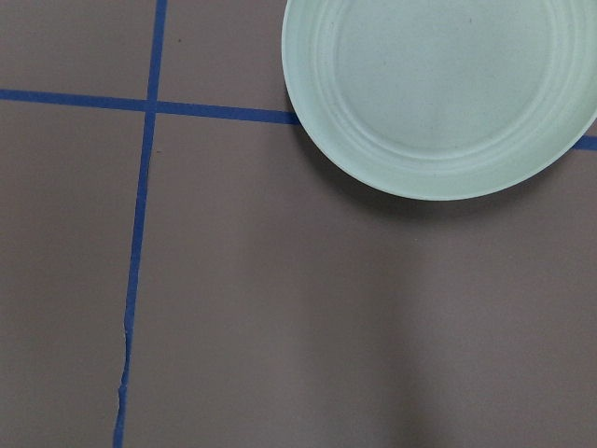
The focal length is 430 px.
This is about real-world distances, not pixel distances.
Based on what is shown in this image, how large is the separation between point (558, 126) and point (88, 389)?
1.504 ft

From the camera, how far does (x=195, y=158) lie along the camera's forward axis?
1.233 feet

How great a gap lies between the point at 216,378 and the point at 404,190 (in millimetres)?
231

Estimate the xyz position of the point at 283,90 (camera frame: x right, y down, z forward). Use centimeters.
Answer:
(-1.3, -11.0, 35.6)

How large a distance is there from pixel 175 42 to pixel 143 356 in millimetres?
283

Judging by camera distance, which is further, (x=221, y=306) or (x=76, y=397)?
(x=76, y=397)

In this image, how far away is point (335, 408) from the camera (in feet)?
1.188

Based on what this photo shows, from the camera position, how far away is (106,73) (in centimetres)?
38.9

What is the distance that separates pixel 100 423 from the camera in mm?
410

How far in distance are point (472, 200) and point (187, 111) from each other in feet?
0.815

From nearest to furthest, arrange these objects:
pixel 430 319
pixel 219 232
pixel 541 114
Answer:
pixel 541 114 → pixel 430 319 → pixel 219 232

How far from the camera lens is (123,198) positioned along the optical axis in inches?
15.43

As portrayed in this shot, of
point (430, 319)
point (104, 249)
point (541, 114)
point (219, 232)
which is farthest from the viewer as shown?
point (104, 249)

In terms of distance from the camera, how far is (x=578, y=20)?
29.9cm

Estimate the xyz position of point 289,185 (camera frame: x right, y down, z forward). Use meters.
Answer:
(-0.008, -0.031, 0.360)

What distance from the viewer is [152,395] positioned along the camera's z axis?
0.396 metres

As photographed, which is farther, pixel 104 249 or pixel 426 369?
pixel 104 249

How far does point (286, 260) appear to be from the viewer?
364 millimetres

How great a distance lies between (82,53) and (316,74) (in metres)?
0.224

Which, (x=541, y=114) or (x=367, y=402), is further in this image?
(x=367, y=402)

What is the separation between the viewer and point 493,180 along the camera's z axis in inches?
12.01

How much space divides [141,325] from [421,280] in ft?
0.828

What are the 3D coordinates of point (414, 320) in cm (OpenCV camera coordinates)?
(9.3, 7.9, 34.5)
